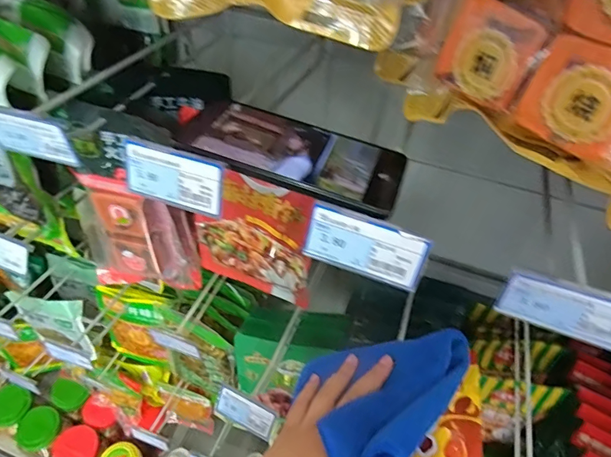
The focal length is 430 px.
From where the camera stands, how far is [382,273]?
0.970 feet

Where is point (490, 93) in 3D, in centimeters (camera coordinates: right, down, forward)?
(11.6, -8.5, 27.1)

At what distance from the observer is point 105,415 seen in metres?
1.11

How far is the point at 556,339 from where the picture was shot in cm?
72.6

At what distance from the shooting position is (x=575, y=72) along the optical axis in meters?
0.23

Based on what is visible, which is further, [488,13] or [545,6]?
[488,13]

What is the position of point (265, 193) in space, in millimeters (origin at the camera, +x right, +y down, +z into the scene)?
(-42, -37, 451)

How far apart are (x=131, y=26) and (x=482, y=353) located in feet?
2.44

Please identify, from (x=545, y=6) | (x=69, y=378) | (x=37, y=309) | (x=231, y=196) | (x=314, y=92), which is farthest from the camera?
(x=69, y=378)

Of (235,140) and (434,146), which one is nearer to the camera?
(235,140)

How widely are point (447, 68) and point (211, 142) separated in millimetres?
170

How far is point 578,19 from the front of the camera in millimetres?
220

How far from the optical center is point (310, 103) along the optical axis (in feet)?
2.14

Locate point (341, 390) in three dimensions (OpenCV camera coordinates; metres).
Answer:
(0.030, 0.138, 0.367)

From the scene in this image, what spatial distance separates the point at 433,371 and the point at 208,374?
0.58 metres

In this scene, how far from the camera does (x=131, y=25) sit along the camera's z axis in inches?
24.90

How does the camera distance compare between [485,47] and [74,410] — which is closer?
[485,47]

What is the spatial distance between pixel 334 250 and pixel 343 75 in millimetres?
398

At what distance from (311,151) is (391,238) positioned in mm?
93

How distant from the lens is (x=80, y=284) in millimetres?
901

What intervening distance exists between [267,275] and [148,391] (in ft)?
2.24

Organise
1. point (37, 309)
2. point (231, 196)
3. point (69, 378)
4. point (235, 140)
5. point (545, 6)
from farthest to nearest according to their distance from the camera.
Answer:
point (69, 378) > point (37, 309) > point (231, 196) > point (235, 140) > point (545, 6)

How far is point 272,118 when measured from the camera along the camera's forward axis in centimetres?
35.6
